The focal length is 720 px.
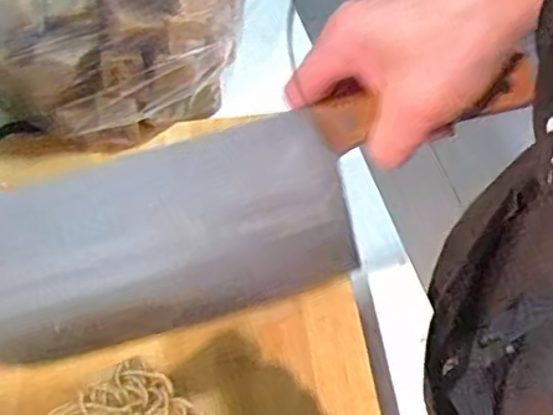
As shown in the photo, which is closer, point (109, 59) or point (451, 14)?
point (451, 14)

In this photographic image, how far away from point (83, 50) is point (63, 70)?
0.02 m

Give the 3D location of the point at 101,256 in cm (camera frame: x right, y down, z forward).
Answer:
(-9.3, 2.6, 38.6)

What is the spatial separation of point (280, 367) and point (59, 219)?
16.6 cm

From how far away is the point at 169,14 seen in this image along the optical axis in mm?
504

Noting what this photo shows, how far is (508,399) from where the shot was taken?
0.30 meters

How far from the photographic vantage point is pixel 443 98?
0.34 m

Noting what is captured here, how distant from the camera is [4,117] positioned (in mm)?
574

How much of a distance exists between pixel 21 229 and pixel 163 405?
115 mm

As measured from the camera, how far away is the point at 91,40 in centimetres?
49.7

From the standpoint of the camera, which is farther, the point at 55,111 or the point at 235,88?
the point at 235,88

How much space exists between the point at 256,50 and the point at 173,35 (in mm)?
172

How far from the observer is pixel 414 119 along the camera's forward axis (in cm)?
35.1

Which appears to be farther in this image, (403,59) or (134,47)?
(134,47)

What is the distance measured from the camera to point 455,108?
0.35 m

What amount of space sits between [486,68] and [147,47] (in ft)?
0.84

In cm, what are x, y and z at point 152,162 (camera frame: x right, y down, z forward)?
(-6.3, -2.3, 37.1)

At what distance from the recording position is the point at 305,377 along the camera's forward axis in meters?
0.45

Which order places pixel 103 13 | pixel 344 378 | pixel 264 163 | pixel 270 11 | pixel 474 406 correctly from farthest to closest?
pixel 270 11, pixel 103 13, pixel 344 378, pixel 264 163, pixel 474 406

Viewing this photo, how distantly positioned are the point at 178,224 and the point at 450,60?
0.534 feet

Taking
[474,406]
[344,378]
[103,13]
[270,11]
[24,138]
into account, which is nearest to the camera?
[474,406]

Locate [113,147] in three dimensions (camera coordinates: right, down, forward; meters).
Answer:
(-0.119, -0.044, 0.535)

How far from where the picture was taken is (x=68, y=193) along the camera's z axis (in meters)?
0.37
